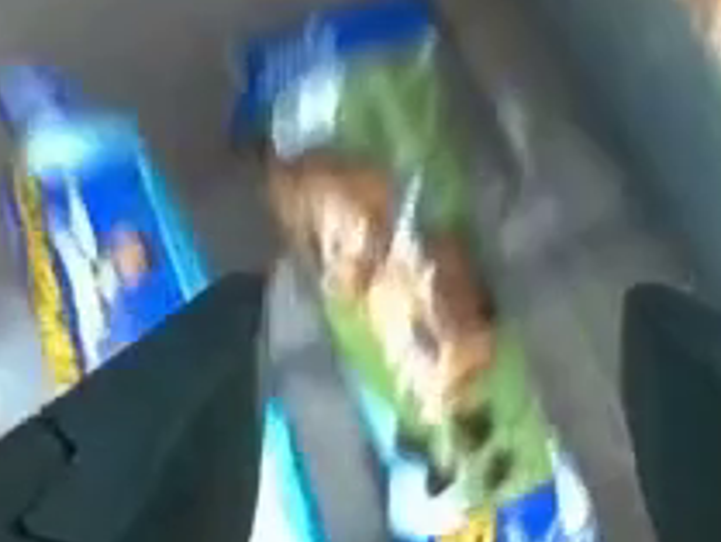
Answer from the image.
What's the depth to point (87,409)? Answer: The camera is 3.0 in from point (87,409).
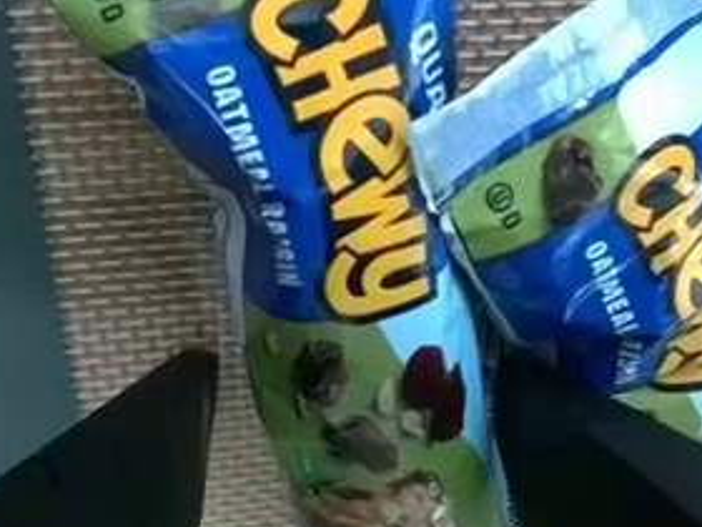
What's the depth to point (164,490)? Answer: The camera is 3.1 in from point (164,490).
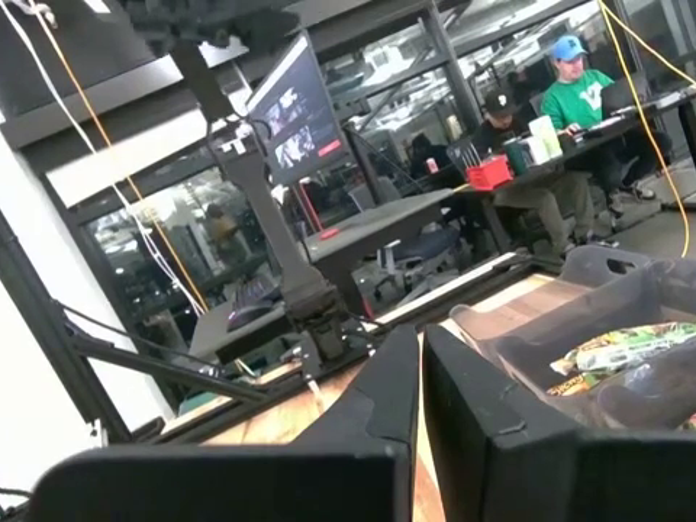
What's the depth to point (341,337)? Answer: The camera is 31.1 in from point (341,337).
